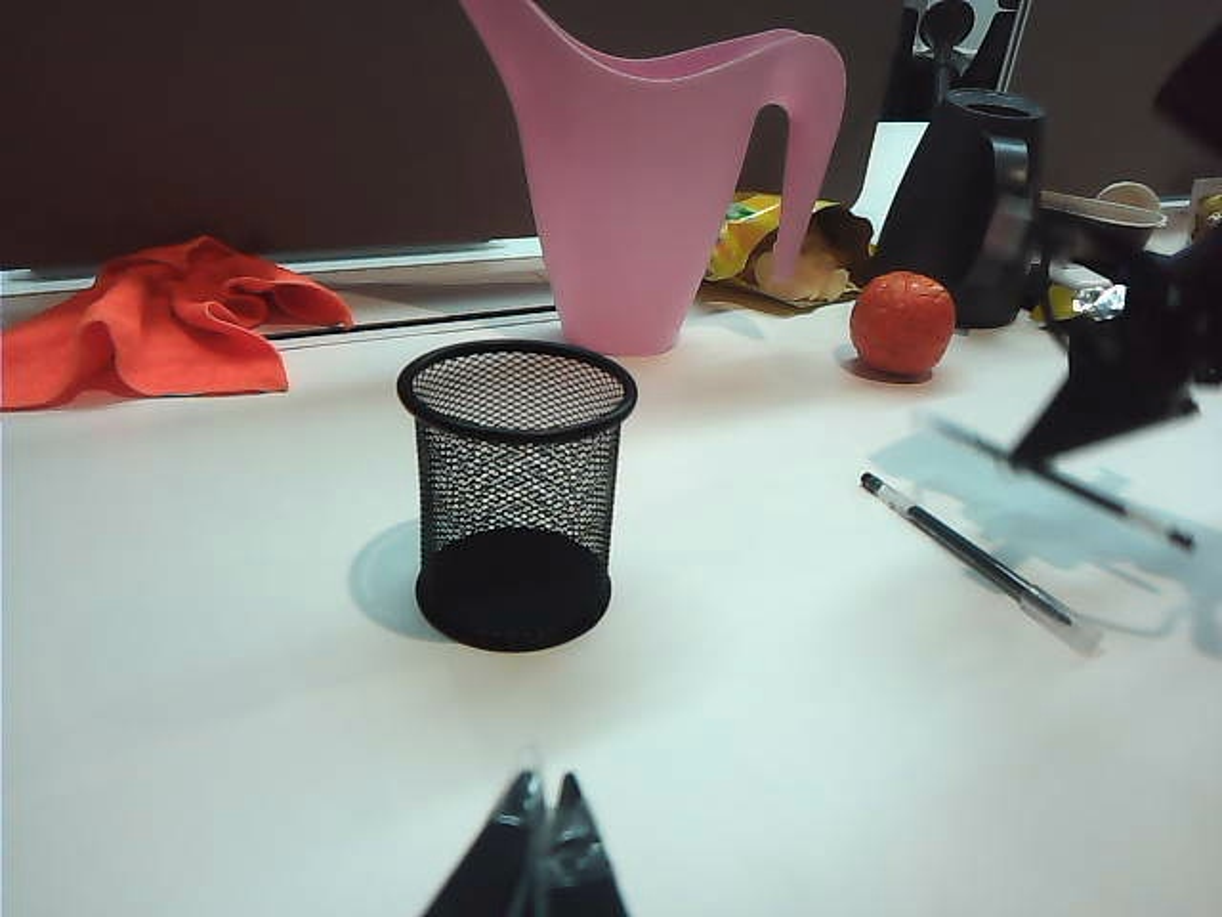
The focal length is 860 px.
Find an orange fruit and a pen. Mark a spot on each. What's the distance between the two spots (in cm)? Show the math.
Orange fruit: pixel (902, 323), depth ≈ 59.4 cm
Pen: pixel (1041, 606), depth ≈ 39.5 cm
Offset in the image plane ≈ 16.0 cm
Depth offset = 59.4 − 39.5 = 19.9 cm
Distance = √(offset in the image plane² + depth offset²) = √(16.0² + 19.9²) = 25.5 cm
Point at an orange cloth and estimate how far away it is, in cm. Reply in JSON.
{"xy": [163, 323], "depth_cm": 56.4}
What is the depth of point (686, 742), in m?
0.31
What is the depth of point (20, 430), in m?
0.46
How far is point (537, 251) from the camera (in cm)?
82.8
